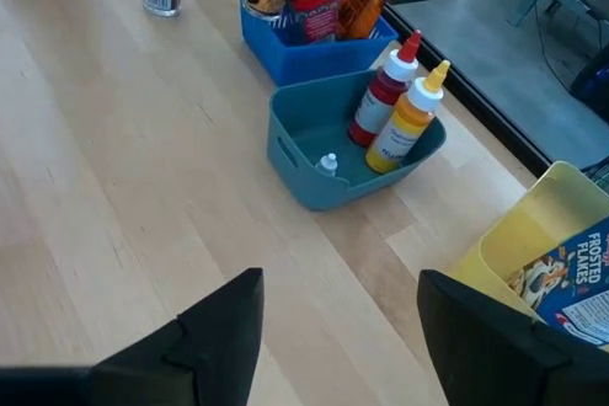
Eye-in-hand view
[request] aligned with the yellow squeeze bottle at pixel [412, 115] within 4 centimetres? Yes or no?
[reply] No.
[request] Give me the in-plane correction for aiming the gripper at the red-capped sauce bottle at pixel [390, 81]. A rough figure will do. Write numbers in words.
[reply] Right: six centimetres, then up: five centimetres.
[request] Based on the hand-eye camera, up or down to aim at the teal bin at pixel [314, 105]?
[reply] Up.
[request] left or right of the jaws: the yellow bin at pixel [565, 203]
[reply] Right.
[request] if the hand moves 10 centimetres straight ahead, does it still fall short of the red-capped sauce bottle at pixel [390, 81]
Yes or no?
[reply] Yes.
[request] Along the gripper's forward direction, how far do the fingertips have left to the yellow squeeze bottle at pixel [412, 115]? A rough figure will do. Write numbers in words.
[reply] Twenty-five centimetres.
